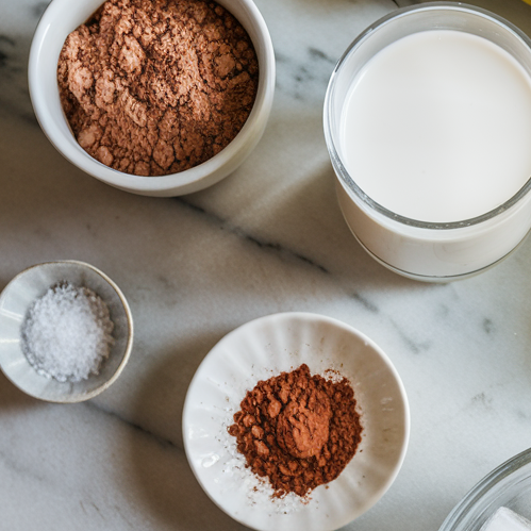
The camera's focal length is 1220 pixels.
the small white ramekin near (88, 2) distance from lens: 37.5 cm
